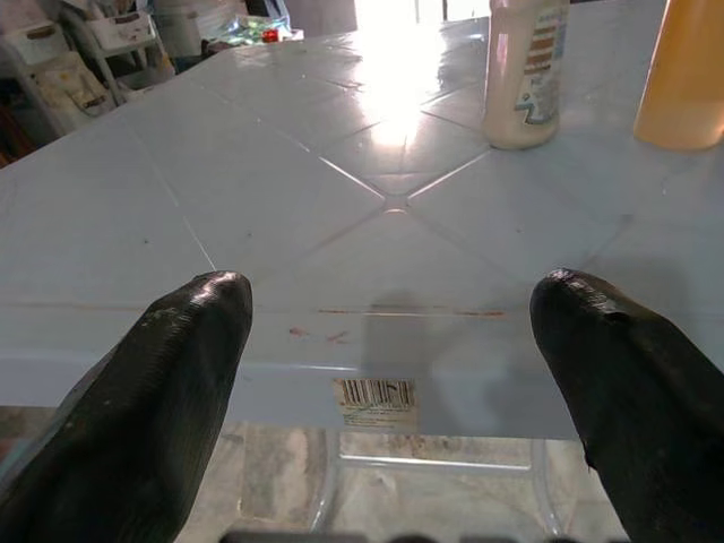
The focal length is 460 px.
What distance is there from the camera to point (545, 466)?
735mm

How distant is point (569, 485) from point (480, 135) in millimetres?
762

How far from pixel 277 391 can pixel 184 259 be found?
0.112 m

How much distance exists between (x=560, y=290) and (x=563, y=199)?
181 mm

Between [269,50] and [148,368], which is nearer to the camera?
[148,368]

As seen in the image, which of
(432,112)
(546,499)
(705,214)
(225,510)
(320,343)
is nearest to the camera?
(320,343)

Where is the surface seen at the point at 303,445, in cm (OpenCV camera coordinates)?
(-13.1, 37.3, 99.4)

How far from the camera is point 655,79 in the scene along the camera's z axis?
11.06 inches

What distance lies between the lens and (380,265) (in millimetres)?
227

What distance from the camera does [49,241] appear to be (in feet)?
0.990

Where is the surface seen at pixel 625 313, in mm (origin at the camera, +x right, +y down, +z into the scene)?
(42, 7, 75)

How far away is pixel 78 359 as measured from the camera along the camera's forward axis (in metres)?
0.204

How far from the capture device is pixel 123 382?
0.061 meters

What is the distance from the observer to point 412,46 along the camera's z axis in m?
0.646

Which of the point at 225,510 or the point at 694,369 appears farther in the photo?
the point at 225,510

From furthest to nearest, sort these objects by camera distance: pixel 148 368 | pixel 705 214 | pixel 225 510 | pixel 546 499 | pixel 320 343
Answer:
1. pixel 225 510
2. pixel 546 499
3. pixel 705 214
4. pixel 320 343
5. pixel 148 368

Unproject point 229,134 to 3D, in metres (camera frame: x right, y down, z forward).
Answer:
(-0.128, -0.130, 0.435)

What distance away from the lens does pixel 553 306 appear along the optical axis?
0.094 metres

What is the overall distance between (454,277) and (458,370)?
0.054 m

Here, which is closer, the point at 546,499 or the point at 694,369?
the point at 694,369

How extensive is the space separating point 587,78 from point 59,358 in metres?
0.461

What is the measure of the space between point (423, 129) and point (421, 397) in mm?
258

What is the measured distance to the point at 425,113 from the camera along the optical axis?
1.321 ft
